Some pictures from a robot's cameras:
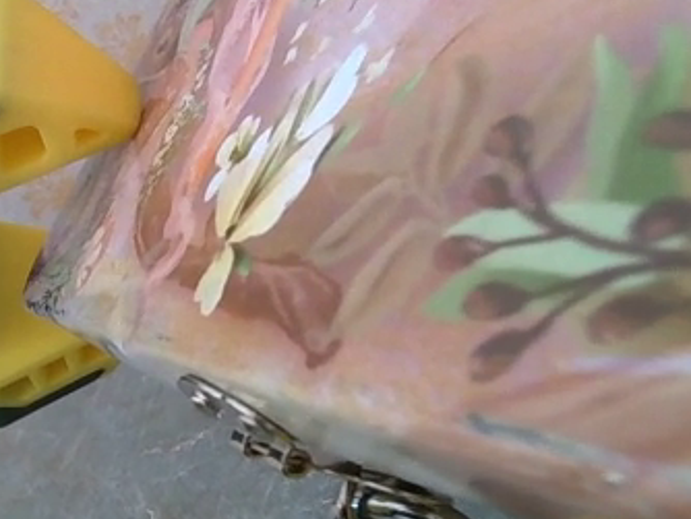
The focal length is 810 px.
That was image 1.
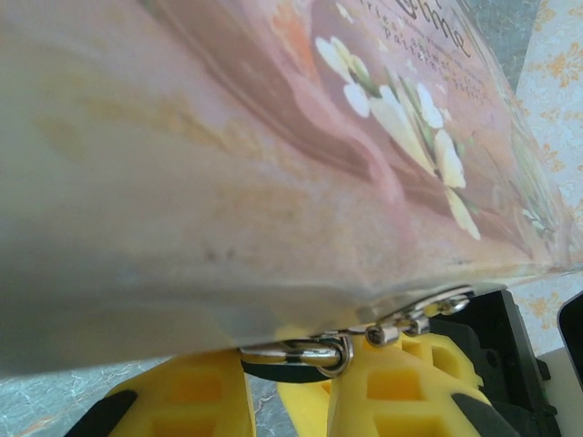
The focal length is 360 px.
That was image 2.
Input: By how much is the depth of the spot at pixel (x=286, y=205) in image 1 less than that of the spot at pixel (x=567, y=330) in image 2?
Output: 3.4 cm.
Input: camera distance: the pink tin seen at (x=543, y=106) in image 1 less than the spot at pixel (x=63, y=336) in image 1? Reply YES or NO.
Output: YES.
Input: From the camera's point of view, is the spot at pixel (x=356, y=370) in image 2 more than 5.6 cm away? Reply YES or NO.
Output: YES.
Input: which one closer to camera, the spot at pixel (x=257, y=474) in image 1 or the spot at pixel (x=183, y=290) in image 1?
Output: The spot at pixel (x=183, y=290) in image 1.
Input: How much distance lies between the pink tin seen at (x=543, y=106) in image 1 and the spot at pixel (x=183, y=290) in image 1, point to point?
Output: About 5.5 cm.
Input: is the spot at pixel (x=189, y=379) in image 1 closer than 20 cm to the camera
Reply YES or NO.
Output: YES.
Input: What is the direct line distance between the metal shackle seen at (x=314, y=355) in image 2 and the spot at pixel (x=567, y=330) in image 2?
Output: About 10.1 cm.
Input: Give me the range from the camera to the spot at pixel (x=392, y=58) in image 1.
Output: About 8.0 cm.
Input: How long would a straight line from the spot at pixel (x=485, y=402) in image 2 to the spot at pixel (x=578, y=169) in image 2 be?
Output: About 59.3 cm.
